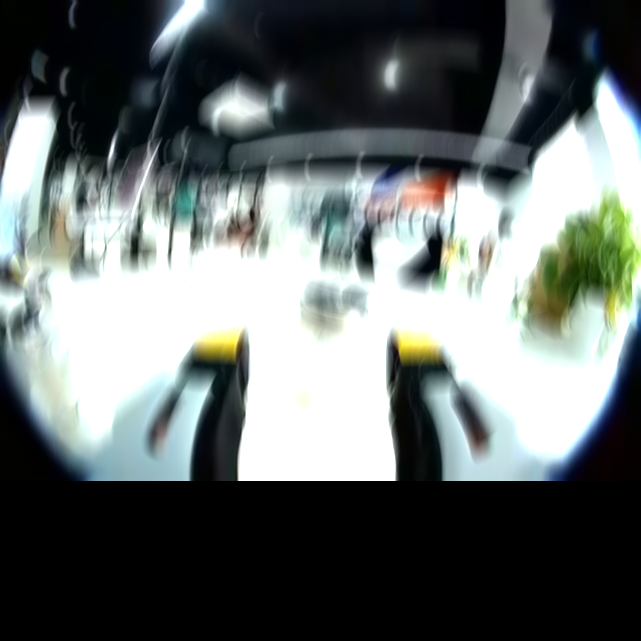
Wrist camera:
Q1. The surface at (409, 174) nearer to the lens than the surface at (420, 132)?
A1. No.

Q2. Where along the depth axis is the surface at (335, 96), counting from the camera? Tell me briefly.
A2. Roughly 2.68 m.

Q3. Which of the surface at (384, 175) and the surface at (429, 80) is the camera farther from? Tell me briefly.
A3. I think the surface at (384, 175).

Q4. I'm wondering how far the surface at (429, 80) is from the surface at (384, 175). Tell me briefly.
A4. Straight line: 3.22 m.

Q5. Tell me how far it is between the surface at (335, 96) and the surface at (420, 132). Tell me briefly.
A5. They're about 1.69 m apart.

